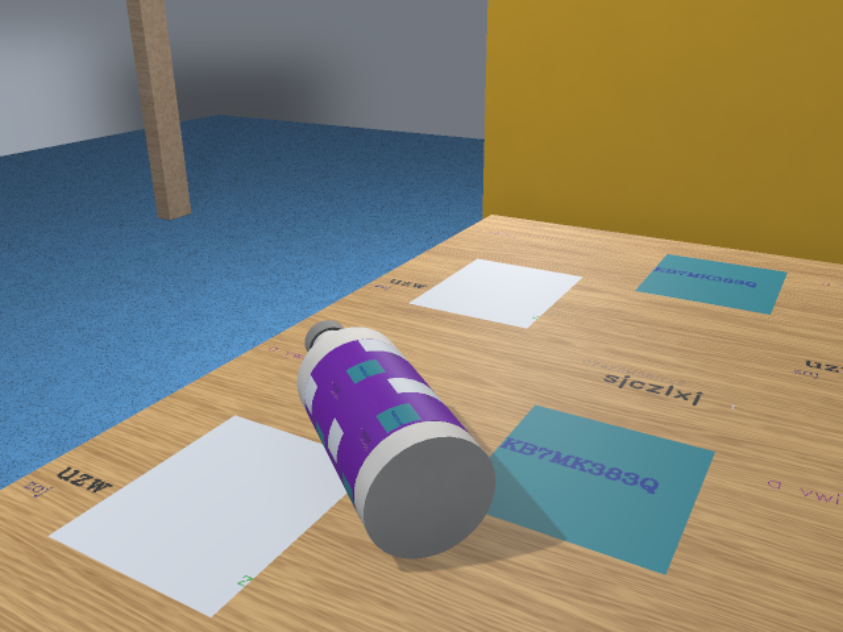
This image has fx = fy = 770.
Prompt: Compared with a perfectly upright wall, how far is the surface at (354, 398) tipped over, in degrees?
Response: 56

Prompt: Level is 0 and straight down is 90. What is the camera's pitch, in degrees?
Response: 23

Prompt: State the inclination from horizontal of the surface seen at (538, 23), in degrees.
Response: 90

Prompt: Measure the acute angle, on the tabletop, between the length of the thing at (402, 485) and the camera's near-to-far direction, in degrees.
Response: 21

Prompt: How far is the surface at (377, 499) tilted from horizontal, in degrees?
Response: 90

